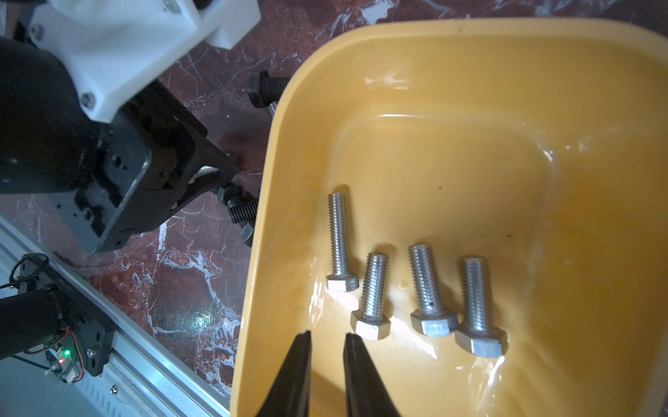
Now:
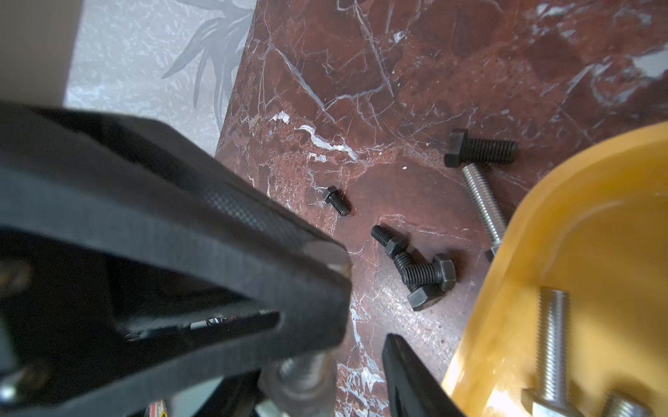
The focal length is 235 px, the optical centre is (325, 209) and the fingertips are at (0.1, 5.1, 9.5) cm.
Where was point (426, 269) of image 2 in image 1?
[252, 204]
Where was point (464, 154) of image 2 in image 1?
[265, 92]
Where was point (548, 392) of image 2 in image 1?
[338, 269]
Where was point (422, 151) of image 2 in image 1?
[239, 97]
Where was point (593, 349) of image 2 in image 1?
[363, 232]
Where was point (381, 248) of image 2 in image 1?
[217, 199]
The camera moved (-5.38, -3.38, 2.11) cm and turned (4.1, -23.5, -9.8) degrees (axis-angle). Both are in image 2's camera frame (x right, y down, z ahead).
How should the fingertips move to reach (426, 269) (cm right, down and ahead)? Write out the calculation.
In image 1: (252, 204)
Lens distortion: small
Corrected for the turn = (252, 204) rotated by (-4.1, 23.5, 9.8) degrees = (351, 217)
Disparity in x = 351 - 426 = -75 px
Pixels from centre = 351 - 325 = 26 px
Depth = (focal length · move right - pixels from centre · move ahead) / disparity = (235 · (-5.38) - 26 · 2.11) / (-75) = (-1264.3 - 54.86) / (-75) = -1319.16 / (-75) = 17.6 cm
Right of the camera ≈ 7.5 cm
Down from the camera ≈ 4.1 cm
Offset = (right, down, depth) - fingertips = (7.5, 4.1, 17.6) - (0.1, 5.1, 9.5) = (7.4, -1.0, 8.1) cm
Between the fingers? no
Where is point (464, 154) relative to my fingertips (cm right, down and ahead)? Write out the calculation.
In image 1: (265, 92)
Lens distortion: small
Corrected for the turn = (265, 92) rotated by (-4.1, 23.5, 9.8) degrees = (382, 113)
Disparity in x = 382 - 464 = -82 px
Pixels from centre = 382 - 325 = 57 px
Depth = (focal length · move right - pixels from centre · move ahead) / disparity = (235 · (-5.38) - 57 · 2.11) / (-82) = (-1264.3 - 120.27) / (-82) = -1384.57 / (-82) = 16.9 cm
Right of the camera ≈ 10.1 cm
Down from the camera ≈ -3.7 cm
Offset = (right, down, depth) - fingertips = (10.1, -3.7, 16.9) - (0.1, 5.1, 9.5) = (10.0, -8.8, 7.4) cm
Between the fingers? no
